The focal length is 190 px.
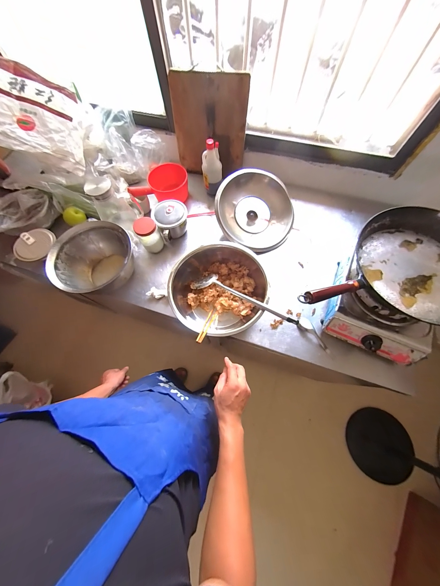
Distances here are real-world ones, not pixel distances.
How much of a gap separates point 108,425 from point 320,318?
2.252ft

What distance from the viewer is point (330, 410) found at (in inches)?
51.56

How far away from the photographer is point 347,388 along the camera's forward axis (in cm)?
132.1

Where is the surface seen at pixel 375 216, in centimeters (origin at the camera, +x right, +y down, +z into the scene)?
(46.0, -22.8, 56.8)

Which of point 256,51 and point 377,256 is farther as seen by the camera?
point 256,51

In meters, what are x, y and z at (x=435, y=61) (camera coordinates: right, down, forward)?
(0.706, -0.759, 0.631)

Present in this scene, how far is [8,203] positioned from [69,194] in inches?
9.81

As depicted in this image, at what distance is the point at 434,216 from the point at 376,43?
1.084 m

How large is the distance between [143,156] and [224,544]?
1.272 metres

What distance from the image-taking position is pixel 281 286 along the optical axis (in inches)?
30.37

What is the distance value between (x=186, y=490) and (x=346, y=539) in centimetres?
146.1

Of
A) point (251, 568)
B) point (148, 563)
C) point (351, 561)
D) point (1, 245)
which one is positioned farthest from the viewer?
point (351, 561)

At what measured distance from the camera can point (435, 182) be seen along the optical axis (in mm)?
770

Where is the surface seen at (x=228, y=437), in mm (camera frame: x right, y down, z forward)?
(18, 313, 416)

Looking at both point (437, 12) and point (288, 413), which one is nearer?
point (437, 12)

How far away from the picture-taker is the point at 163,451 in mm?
275

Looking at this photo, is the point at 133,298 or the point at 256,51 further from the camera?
the point at 256,51

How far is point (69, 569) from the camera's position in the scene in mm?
129

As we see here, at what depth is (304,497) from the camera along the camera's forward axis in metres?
1.188

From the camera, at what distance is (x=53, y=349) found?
5.196 feet

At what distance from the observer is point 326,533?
1080mm

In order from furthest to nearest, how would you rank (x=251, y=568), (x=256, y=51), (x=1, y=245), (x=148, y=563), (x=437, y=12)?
(x=256, y=51) > (x=1, y=245) > (x=437, y=12) > (x=251, y=568) > (x=148, y=563)

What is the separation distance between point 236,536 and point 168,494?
223mm
